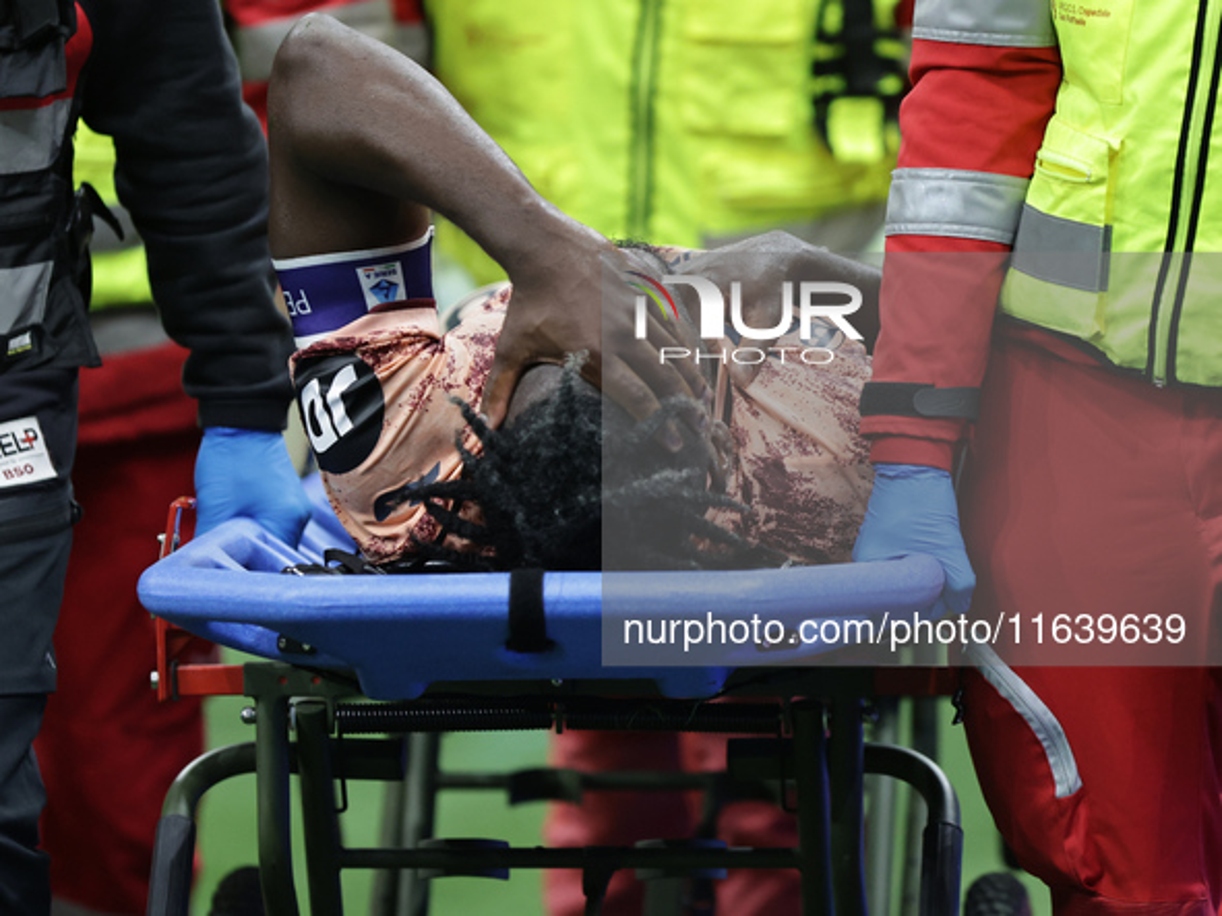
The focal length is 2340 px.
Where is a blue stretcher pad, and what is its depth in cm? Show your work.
Location: (474, 613)
Edge pixels: (145, 606), (921, 613)
Size in the image = √((921 − 145)² + (613 − 606)²) = 776 px
Physical size ≈ 51.9 cm
Depth = focal length × physical size ÷ size in the image = 2340 × 51.9 ÷ 776 = 156.5 cm
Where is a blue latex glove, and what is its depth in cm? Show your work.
Location: (919, 528)
Edge pixels: (877, 466), (966, 611)
Size in the image = √((966 − 877)² + (611 − 466)²) = 170 px
Physical size ≈ 12.5 cm
Depth = focal length × physical size ÷ size in the image = 2340 × 12.5 ÷ 170 = 172.1 cm
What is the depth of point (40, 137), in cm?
189.5
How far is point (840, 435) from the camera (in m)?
1.85
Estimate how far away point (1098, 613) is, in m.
1.70
